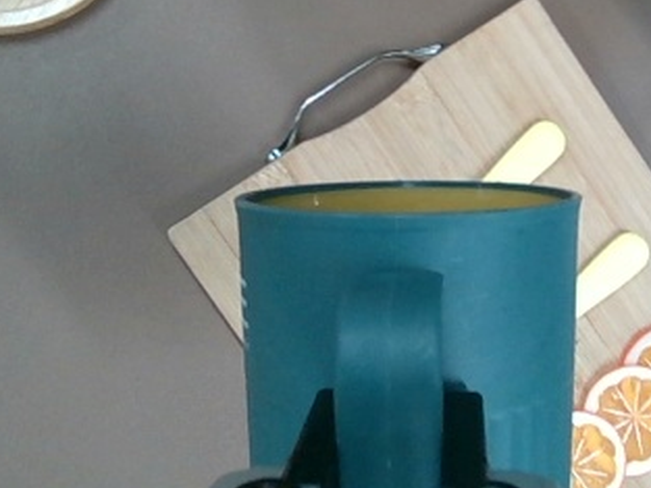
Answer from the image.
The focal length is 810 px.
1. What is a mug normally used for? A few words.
Drinking hot or cold drinks.
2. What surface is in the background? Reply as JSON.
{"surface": "plain grey-brown surface"}
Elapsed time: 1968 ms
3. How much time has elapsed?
1968 ms
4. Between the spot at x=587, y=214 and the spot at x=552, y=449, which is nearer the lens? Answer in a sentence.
Between the spot at x=552, y=449 and the spot at x=587, y=214, the lens is nearest to the spot at x=552, y=449.
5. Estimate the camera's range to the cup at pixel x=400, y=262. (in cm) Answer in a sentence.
The depth of the cup at pixel x=400, y=262 is 14.9 centimeters.
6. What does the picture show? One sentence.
A gripper holds a teal mug by its handle above a wooden board with pale yellow handles and citrus slices on it.
